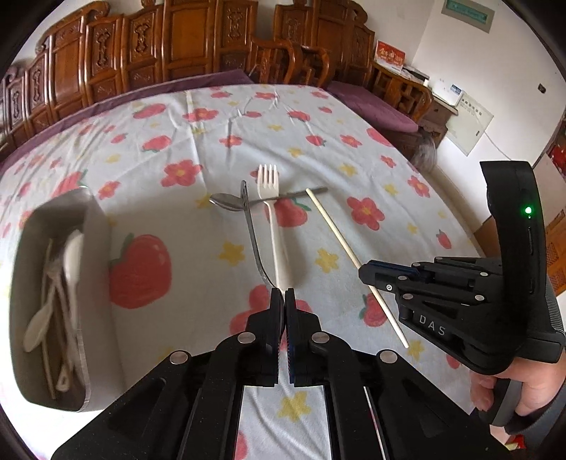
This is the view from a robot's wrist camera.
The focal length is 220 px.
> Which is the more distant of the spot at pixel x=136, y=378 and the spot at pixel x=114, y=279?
the spot at pixel x=114, y=279
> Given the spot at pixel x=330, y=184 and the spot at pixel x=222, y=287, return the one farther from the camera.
the spot at pixel x=330, y=184
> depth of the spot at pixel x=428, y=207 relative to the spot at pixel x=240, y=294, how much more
12.5 centimeters
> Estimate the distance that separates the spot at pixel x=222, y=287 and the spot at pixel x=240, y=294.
1.7 centimeters
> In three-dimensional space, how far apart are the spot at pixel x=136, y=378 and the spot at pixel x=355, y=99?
111.6 centimeters
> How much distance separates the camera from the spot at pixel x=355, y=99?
80.3 centimeters
